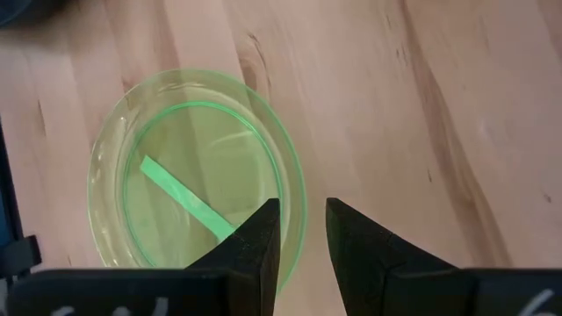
(1) Please report the distance between the lens and the lime green plate at (194,167).
[A] 0.179 meters
[B] 0.941 meters
[C] 0.541 meters
[D] 0.311 meters
Solution: A
(2) Looking at this photo, what's the depth of the surface at (385,287)?
[A] 0.062 meters
[B] 0.035 meters
Solution: A
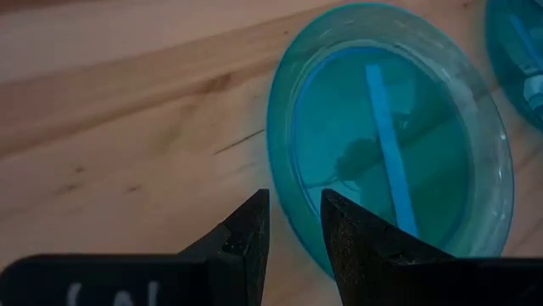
(3) Please report the distance between the lens and the small teal plate at (390,135).
[A] 0.158 meters
[B] 0.450 meters
[C] 0.266 meters
Solution: A
(4) Looking at this photo, what's the depth of the surface at (505,71)?
[A] 0.102 meters
[B] 0.212 meters
Solution: B
